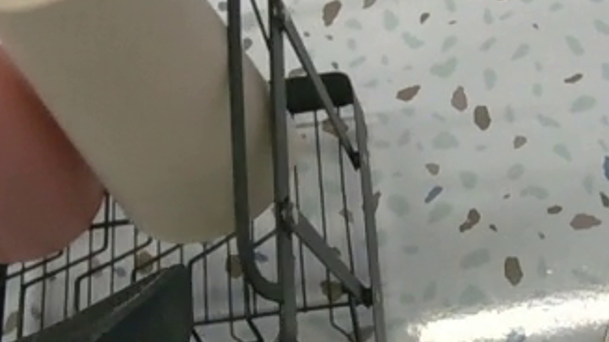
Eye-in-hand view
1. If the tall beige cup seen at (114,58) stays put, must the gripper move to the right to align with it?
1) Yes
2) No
2
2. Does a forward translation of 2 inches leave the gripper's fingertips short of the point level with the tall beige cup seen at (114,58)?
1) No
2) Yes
2
